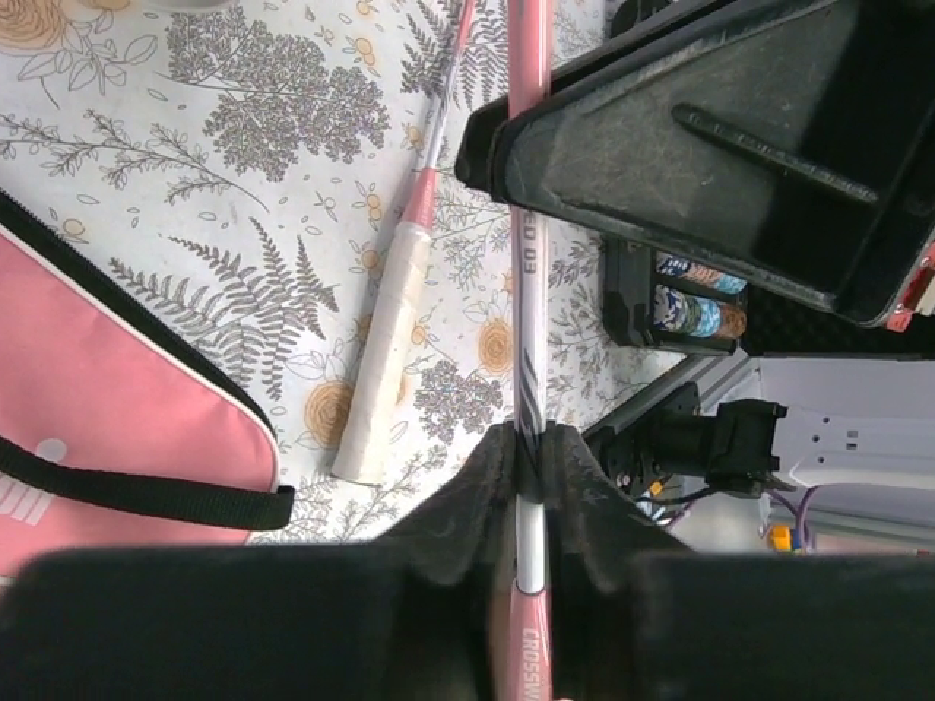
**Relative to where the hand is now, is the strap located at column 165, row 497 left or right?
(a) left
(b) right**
(a)

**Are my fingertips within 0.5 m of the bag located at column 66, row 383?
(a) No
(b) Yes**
(b)

